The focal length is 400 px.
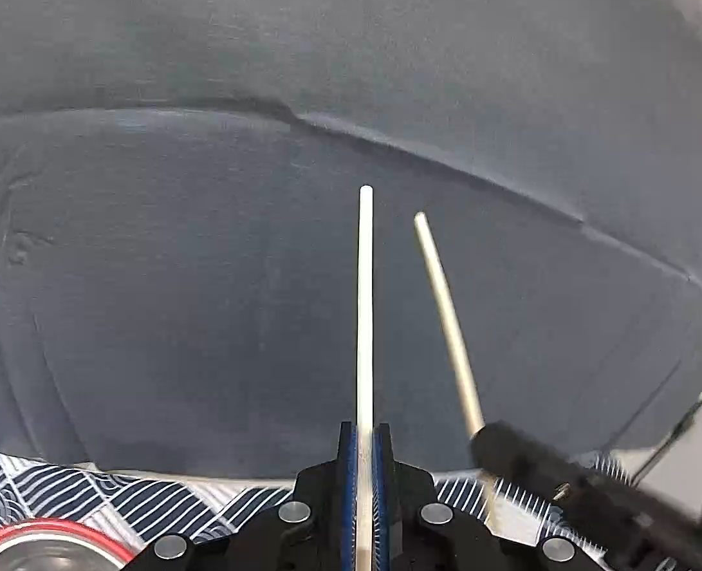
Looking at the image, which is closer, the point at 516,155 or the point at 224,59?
the point at 224,59

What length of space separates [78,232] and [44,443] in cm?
22.0

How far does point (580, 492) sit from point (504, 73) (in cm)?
20.7

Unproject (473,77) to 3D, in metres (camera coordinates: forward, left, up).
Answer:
(0.188, -0.065, 0.115)

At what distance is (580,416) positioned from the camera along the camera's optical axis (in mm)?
409

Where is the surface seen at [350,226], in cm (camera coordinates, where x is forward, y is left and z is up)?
(22.2, 0.0, 3.3)

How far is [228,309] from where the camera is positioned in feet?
0.766

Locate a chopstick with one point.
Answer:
(366, 331)

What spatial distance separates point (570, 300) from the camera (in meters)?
0.293

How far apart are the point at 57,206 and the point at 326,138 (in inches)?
6.01

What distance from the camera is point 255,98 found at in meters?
0.174

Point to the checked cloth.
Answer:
(41, 485)

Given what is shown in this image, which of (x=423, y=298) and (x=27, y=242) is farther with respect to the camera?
(x=423, y=298)

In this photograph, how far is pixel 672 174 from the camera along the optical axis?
0.246 m

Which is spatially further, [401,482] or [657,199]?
[657,199]

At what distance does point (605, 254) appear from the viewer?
275mm

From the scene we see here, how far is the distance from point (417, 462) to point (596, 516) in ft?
1.015

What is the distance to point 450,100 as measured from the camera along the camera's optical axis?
0.634 ft

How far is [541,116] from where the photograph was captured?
205 mm
